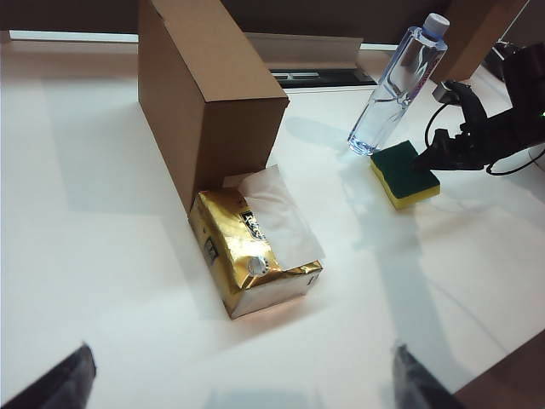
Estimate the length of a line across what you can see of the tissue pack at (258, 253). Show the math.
Real span ≈ 13.8 cm
Endpoints: (231, 189), (279, 301)
Span in pixels = sqrt((279 - 231)^2 + (301 - 189)^2) = 122 px
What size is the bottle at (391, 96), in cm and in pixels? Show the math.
Real span ≈ 23.6 cm
Endpoints: (357, 153), (441, 16)
Span in pixels = sqrt((441 - 357)^2 + (153 - 16)^2) = 161 px
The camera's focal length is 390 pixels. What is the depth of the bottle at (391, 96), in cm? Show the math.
Depth = focal length * real span / span in pixels = 390 * 23.6 / 161 = 57.2 cm
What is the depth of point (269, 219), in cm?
42.9
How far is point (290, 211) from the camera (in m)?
0.452
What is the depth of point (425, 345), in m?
0.457
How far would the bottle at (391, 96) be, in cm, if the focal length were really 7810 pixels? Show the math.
Depth = focal length * real span / span in pixels = 7810 * 23.6 / 161 = 1144.8 cm
